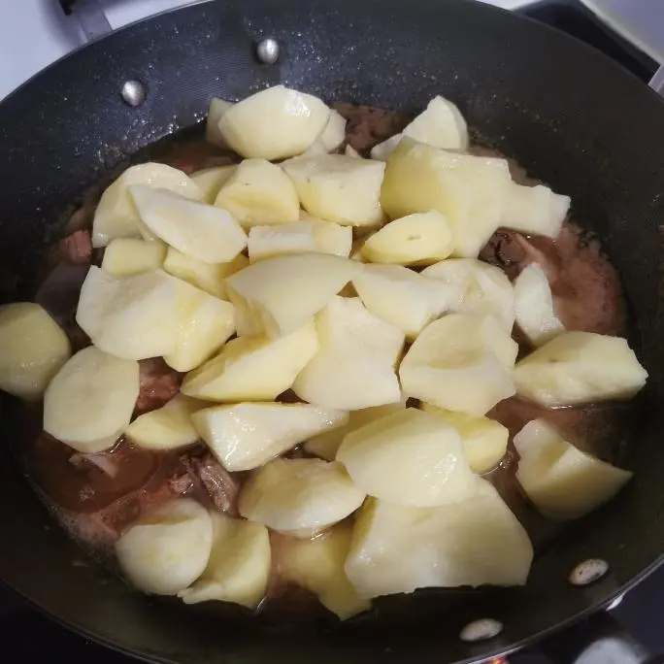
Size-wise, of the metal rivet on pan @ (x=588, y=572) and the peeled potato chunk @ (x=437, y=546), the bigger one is the peeled potato chunk.
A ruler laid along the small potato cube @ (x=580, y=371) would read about 2 inches.
